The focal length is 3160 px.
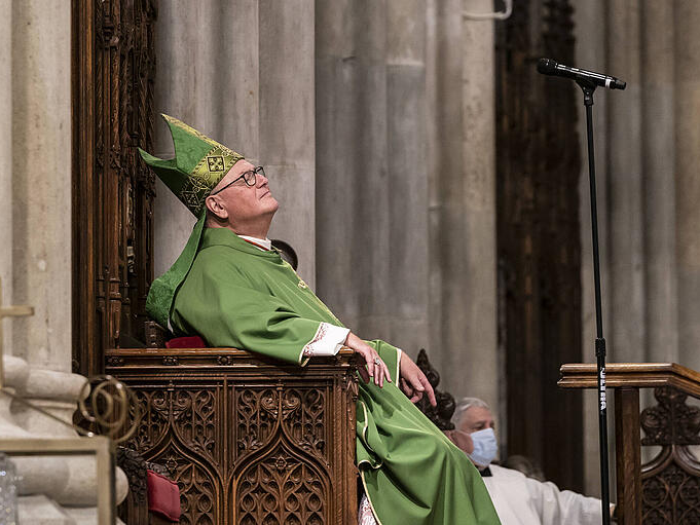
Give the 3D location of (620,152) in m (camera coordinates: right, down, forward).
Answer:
(1.77, -0.72, 20.74)

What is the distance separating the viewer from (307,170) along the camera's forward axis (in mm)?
15796

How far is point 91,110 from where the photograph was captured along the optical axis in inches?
417

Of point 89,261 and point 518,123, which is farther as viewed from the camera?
point 518,123

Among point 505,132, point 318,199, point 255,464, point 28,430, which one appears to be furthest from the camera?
point 505,132

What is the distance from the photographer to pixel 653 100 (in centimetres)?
2089

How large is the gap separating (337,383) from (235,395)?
33cm

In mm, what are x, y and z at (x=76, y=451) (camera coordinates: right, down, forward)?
(-529, 366, 6111)

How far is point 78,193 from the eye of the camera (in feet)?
33.8

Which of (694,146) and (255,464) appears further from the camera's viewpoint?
(694,146)

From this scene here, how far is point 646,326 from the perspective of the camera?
20.6 metres

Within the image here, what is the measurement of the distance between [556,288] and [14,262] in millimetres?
12470

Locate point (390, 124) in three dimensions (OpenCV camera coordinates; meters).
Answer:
(0.22, -0.76, 17.55)

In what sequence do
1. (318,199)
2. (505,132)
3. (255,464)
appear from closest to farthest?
(255,464)
(318,199)
(505,132)

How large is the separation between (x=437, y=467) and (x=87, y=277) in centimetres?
132

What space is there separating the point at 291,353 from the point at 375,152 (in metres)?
7.53

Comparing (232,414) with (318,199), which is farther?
(318,199)

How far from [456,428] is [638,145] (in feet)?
20.9

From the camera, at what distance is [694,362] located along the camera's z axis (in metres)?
20.5

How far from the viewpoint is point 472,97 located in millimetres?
19191

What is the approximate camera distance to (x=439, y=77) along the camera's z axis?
18784 mm

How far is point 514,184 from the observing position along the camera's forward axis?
2069 centimetres

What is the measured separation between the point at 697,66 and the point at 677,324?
5.82 feet
